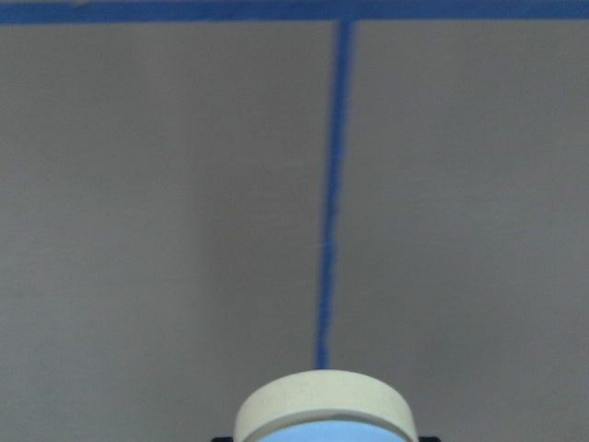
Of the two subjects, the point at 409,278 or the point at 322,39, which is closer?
the point at 322,39

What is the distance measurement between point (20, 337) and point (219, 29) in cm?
24.7

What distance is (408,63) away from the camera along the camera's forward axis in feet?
0.795

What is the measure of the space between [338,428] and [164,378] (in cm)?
24.3

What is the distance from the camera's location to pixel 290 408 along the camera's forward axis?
124 millimetres

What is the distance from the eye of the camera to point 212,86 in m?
0.237

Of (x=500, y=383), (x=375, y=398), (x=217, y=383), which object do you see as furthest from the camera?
(x=500, y=383)

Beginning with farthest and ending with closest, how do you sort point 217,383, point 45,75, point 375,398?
point 217,383 > point 45,75 > point 375,398

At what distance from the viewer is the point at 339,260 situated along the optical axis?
293 mm

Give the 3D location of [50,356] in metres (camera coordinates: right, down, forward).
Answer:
(-0.176, 0.096, 0.306)

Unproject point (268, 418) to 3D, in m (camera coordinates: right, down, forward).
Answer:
(-0.008, 0.057, 0.125)

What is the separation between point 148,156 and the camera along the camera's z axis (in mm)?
250

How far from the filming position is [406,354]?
33.6 cm

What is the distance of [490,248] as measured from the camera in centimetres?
30.1

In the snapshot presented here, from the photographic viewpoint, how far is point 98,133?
0.242m

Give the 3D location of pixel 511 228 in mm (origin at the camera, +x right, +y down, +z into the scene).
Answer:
(150, 4, 296)

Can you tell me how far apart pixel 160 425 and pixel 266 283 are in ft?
0.524

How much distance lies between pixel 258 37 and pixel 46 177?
5.79 inches

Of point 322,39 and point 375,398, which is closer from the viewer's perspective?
point 375,398

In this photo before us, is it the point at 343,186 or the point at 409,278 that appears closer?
the point at 343,186

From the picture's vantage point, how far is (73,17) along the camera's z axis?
21.7 centimetres

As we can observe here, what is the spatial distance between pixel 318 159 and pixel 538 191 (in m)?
0.152

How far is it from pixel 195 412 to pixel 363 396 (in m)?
0.258
